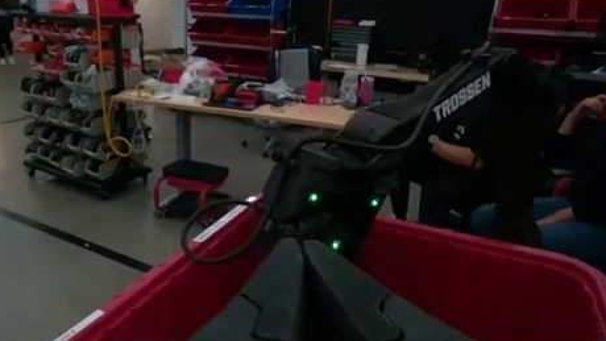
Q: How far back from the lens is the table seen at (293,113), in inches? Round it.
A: It's about 100 in away.
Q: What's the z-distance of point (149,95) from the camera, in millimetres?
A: About 2682 mm from the camera.
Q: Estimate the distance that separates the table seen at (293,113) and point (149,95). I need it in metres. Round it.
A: 0.94 m or so.
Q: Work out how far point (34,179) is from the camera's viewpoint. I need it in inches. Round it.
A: Point (34,179) sits about 127 in away.
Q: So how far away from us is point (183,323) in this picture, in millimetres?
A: Estimated at 470 mm.
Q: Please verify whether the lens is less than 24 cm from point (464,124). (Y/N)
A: N
